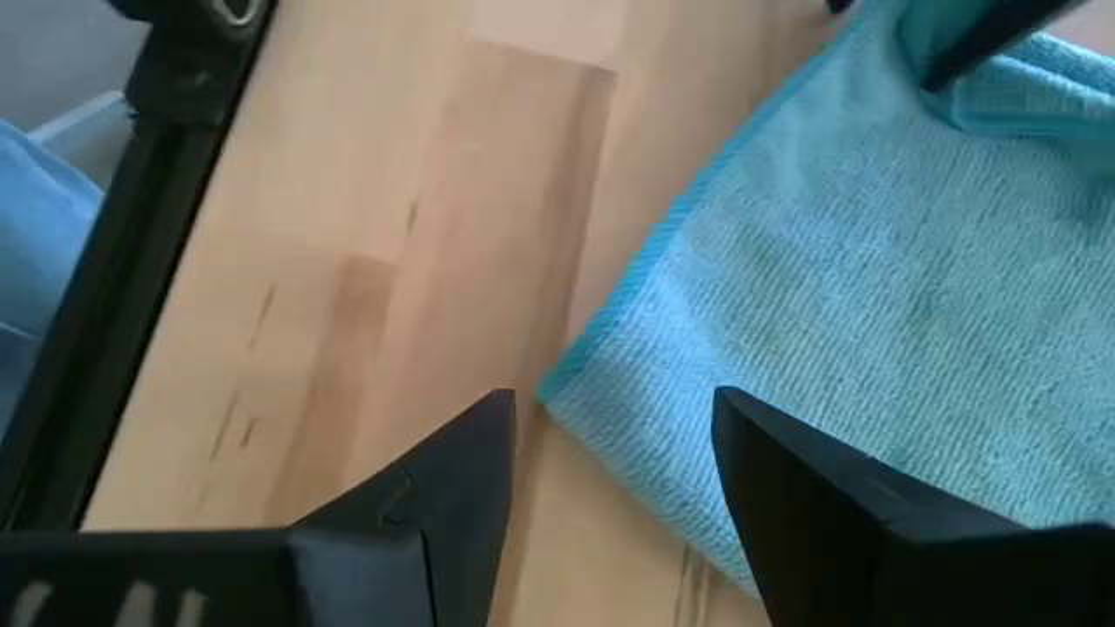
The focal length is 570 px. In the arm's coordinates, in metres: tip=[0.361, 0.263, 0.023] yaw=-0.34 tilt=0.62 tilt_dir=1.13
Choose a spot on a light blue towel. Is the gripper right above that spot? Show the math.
Light blue towel: pixel (868, 279)
Going straight down, the gripper lands at: (606, 419)
Gap right in the image ≈ 0.072 m
Gap up in the image ≈ 0.037 m
Image right, in the arm's axes = (cos(yaw), sin(yaw)) = (cos(-0.34), sin(-0.34)) = (0.943, -0.333)
Image up, in the arm's axes = (-sin(yaw), cos(yaw)) = (0.333, 0.943)
Move = gap right × image right + gap up × image up = 0.072 × (0.943, -0.333) + 0.037 × (0.333, 0.943) = (0.080, 0.011) m
Target = tip + move = (0.361, 0.263) + (0.080, 0.011) = (0.441, 0.274) m
Distance to move = √(0.080² + 0.011²) = 0.081 m
Lined up (within 0.02 m)? 0.081 ≥ 0.02, so no
